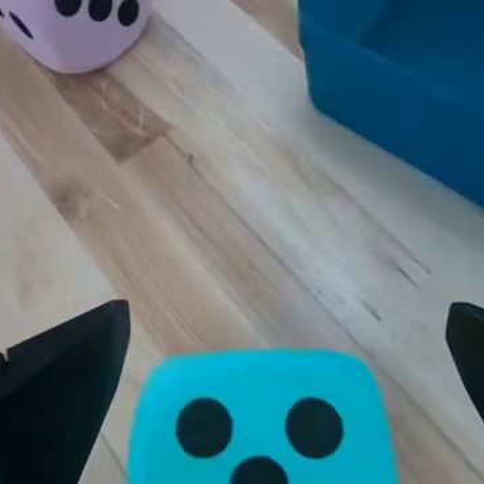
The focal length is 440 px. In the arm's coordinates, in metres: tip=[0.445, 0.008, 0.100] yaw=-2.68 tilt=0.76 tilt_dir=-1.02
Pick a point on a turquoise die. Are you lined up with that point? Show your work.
Turquoise die: at (260, 417)
Where the gripper would land, going straight down: (290, 340)
Error right in the picture ≈ -0.009 m
Error up in the picture ≈ -0.023 m
Picture right, in the arm's axes = (cos(yaw), sin(yaw)) = (cos(-2.68), sin(-2.68)) = (-0.895, -0.445)
Picture up, in the arm's axes = (-sin(yaw), cos(yaw)) = (0.445, -0.895)
Move = error right × picture right + error up × picture up = -0.009 × (-0.895, -0.445) + (-0.023) × (0.445, -0.895) = (-0.002, 0.025) m
Target = tip + move = (0.445, 0.008) + (-0.002, 0.025) = (0.443, 0.033) m
Length of the move = √((-0.002)² + 0.025²) = 0.025 m
Lined up (within 0.02 m)? 0.025 ≥ 0.02, so no
